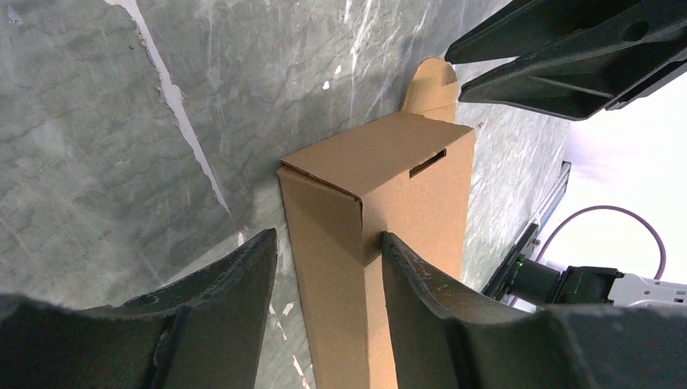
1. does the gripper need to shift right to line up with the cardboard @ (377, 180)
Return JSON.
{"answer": true}
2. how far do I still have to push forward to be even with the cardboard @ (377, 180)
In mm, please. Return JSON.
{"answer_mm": 13}
